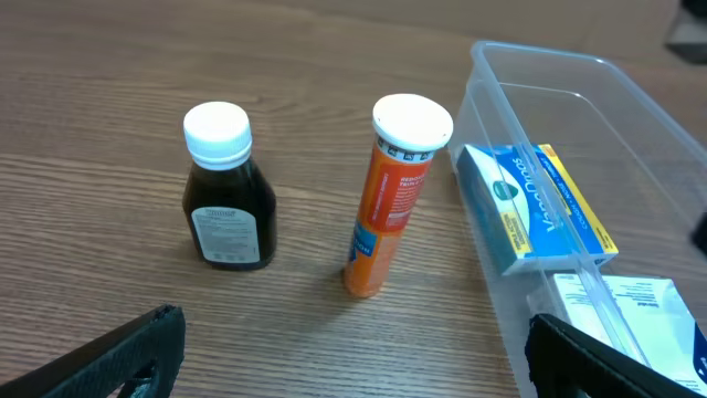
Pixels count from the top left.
### Must the jaws be moved left so they line up with the container seen at column 413, row 123?
Options: Yes | No
No

### Tell the distance of the fingers tips to the brown bottle seen at column 229, row 197.
Options: 52 millimetres | 78 millimetres | 173 millimetres | 116 millimetres
116 millimetres

### How far must the jaws travel forward to reach the level of the white cap seen at column 217, row 125?
Options: 56 millimetres | 250 millimetres | 92 millimetres | 152 millimetres
92 millimetres

### how much do we translate the arm in the plane perpendicular to the gripper's axis to target the white cap seen at column 217, row 125
Options: 63 millimetres right / 30 millimetres down | 63 millimetres left / 30 millimetres down | 63 millimetres left / 30 millimetres up | 63 millimetres right / 30 millimetres up
63 millimetres left / 30 millimetres up

### What advance is still needed to bring the fingertips level with the container seen at column 413, row 123?
Options: 12 millimetres | 39 millimetres | 72 millimetres | 21 millimetres
72 millimetres

### Along the gripper frame's vertical axis, how far is the container seen at column 413, row 123 from where the gripper points?
Options: 36 millimetres up | 36 millimetres down
36 millimetres up

